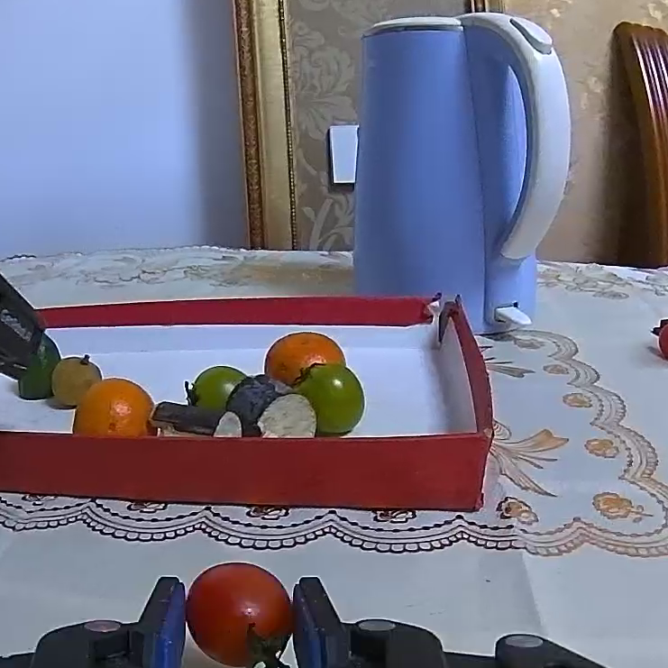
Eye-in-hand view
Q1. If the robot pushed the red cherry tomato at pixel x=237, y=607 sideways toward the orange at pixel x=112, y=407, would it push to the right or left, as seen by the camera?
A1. left

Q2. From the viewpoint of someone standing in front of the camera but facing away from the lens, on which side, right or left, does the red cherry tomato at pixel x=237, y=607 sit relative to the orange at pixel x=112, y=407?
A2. right

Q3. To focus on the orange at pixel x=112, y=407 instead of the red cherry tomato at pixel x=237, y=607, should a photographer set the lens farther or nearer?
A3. farther

